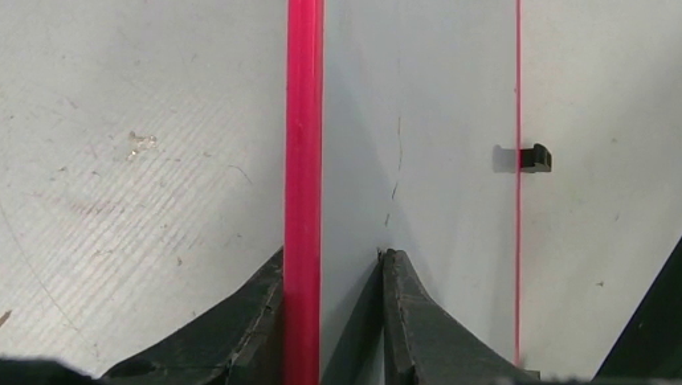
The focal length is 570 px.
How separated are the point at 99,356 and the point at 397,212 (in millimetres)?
254

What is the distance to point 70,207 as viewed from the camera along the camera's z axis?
0.33 metres

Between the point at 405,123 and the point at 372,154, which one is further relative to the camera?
the point at 405,123

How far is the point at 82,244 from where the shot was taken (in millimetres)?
335

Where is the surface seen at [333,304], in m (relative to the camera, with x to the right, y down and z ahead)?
(-0.001, 0.023, 0.115)

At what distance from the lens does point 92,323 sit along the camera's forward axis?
13.22 inches

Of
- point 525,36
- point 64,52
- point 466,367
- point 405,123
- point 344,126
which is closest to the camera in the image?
point 466,367

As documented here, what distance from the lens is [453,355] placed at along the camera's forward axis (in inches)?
3.24

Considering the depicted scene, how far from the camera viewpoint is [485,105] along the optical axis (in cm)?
37.1

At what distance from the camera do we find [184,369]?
7.6cm

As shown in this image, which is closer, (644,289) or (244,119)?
(244,119)

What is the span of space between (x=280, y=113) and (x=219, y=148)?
0.143ft

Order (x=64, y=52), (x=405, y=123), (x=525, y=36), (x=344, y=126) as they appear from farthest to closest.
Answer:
1. (x=525, y=36)
2. (x=64, y=52)
3. (x=405, y=123)
4. (x=344, y=126)

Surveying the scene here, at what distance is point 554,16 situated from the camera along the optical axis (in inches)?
15.95

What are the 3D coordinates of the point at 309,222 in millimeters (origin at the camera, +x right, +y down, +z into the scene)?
(-6, 6, 109)

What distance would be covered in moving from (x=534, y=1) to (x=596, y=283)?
0.685ft

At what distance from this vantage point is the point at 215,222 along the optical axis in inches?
13.85

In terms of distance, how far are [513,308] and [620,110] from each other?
0.17 m

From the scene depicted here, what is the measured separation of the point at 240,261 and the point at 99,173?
0.316 feet

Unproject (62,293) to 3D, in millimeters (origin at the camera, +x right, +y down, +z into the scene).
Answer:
(-159, 58, 332)

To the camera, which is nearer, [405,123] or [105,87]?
[405,123]

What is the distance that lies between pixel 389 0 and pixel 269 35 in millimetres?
219

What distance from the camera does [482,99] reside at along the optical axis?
37.0cm
